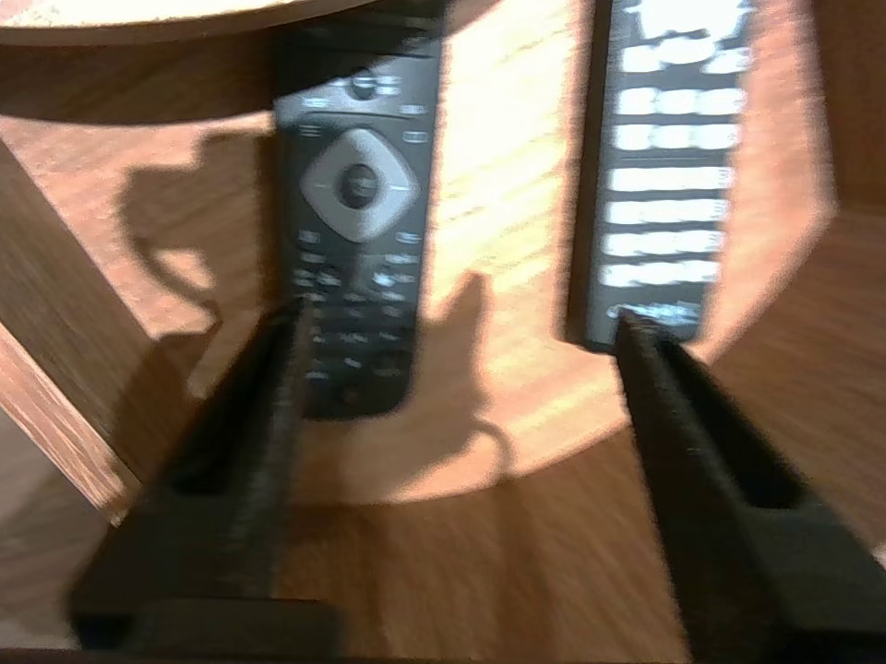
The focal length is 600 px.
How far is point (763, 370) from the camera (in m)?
0.226
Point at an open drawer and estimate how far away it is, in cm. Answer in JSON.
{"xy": [514, 166], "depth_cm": 20.5}
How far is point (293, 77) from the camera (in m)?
0.166
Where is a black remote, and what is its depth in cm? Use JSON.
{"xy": [358, 231], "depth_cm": 18.2}
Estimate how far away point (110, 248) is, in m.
0.188
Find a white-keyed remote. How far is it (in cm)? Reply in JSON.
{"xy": [661, 175], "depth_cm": 19.3}
